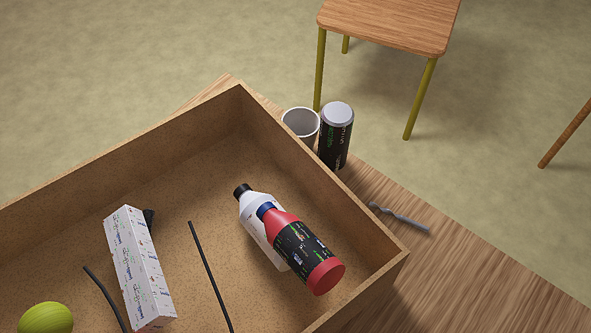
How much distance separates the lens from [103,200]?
30.05 inches

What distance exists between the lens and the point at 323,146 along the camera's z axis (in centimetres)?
77.5

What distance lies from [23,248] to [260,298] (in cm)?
37.9

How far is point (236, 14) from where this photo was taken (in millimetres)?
2255

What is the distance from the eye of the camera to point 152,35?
84.97 inches

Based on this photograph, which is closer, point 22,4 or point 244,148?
point 244,148

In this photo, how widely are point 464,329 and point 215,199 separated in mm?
440

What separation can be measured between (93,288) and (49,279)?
7.1 cm

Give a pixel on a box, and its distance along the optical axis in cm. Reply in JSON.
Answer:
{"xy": [138, 271], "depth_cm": 63.5}

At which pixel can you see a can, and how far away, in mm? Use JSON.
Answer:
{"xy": [335, 134], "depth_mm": 736}

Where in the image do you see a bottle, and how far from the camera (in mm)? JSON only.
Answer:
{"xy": [301, 249], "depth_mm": 603}

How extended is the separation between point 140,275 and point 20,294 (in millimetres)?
213

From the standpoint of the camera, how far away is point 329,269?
580mm

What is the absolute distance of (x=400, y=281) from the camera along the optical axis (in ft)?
2.352

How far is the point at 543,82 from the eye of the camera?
79.93 inches

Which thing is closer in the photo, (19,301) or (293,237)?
(293,237)

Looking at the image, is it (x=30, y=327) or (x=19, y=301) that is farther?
(x=19, y=301)

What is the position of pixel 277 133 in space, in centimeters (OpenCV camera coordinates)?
(-3.0, -5.5, 76.0)

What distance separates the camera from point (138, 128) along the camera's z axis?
1.847 metres

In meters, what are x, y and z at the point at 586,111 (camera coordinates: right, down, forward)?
(0.942, -0.178, 1.496)
